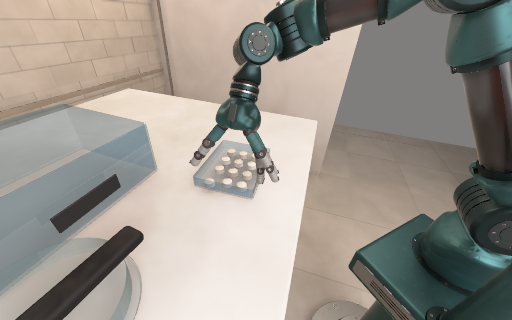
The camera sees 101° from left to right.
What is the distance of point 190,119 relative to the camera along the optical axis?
1.114 m

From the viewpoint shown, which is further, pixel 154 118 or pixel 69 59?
pixel 69 59

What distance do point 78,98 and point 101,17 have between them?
0.559 metres

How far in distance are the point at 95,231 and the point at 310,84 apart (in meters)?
1.656

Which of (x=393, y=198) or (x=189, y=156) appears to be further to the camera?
(x=393, y=198)

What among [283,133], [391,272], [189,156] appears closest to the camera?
[391,272]

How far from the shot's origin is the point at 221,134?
0.451 m

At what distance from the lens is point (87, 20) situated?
133.2cm

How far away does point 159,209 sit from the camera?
0.603 m

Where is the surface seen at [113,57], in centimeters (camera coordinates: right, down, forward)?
(-103.4, -74.4, 154.6)

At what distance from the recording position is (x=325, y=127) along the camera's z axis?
1.870 metres

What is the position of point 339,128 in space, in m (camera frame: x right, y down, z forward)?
(1.223, -0.461, 3.121)

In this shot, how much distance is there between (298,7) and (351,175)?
2.057 meters

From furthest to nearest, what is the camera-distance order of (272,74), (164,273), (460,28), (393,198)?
(393,198)
(272,74)
(164,273)
(460,28)

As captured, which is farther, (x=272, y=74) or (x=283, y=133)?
(x=272, y=74)

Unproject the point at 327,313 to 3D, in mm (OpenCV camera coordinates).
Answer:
(369, 793, 1100)

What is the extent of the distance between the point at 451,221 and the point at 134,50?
212.9 centimetres

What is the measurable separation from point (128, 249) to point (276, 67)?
65.41 inches

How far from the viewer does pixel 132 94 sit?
1378mm

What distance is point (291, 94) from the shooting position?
1808 mm

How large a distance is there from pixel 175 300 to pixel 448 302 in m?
0.579

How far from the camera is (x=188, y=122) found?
42.64 inches

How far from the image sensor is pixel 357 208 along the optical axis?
1.798m
